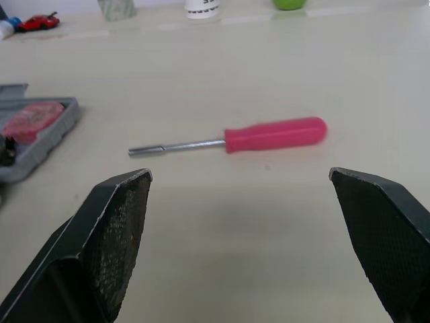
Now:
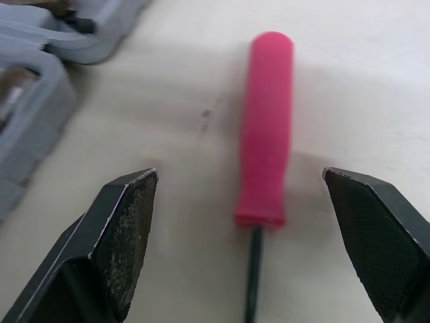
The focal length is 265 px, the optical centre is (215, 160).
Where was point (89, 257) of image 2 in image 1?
on the gripper
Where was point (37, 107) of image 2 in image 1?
out of view
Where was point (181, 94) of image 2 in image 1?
[65, 187]
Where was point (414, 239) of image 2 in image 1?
on the gripper
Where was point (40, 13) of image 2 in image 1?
out of view
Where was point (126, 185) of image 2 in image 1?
on the gripper
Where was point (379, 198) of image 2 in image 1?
on the gripper
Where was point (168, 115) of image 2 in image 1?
[54, 199]
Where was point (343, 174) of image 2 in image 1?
on the gripper
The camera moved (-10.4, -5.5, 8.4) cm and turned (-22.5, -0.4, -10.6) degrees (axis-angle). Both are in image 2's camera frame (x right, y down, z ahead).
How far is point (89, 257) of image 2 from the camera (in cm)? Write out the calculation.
Same point in image 1: it moves with the camera, so can't triangulate
Depth ≈ 5.3 cm
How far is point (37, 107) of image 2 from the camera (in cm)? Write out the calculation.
Same point in image 1: out of view, so can't triangulate
Depth ≈ 10.3 cm
